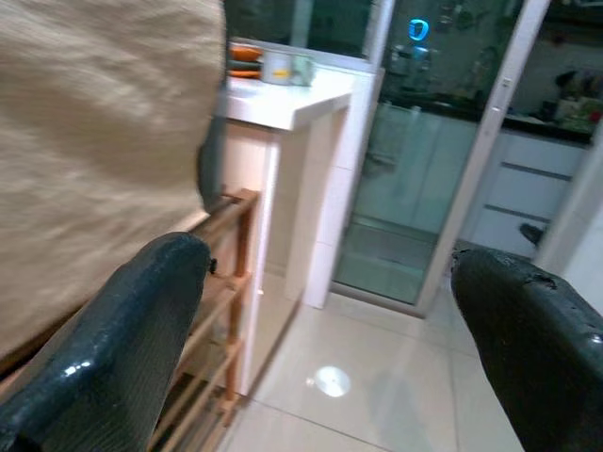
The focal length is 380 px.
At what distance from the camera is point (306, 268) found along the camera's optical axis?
1227 mm

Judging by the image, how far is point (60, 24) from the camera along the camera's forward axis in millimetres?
253

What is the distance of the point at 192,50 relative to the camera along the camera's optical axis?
379mm

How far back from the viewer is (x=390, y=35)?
3.482 feet

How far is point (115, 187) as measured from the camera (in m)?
0.348

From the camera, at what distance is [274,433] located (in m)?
0.914

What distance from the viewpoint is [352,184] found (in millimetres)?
1160

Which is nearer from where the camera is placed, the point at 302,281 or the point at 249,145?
the point at 249,145

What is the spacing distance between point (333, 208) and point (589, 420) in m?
1.119

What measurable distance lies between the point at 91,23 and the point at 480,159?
111.1cm

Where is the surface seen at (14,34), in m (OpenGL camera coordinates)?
(-0.177, 0.115, -0.229)

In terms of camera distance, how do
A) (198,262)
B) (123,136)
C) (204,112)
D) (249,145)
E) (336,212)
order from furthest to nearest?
(336,212)
(249,145)
(204,112)
(123,136)
(198,262)

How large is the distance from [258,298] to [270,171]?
291 millimetres

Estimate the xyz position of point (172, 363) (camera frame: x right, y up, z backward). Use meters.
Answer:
(-0.029, -0.031, -0.083)

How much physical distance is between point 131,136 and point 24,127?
98 millimetres

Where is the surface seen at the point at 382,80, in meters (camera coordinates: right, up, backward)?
(0.224, 0.410, -1.090)

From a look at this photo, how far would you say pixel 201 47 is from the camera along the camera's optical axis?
0.390 m

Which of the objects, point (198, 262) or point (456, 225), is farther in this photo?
point (456, 225)

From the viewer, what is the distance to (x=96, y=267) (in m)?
0.345

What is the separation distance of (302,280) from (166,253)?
3.756ft

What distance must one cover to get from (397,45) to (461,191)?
48.2 centimetres

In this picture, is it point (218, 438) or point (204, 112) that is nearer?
point (204, 112)

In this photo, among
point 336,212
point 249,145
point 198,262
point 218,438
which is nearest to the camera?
point 198,262
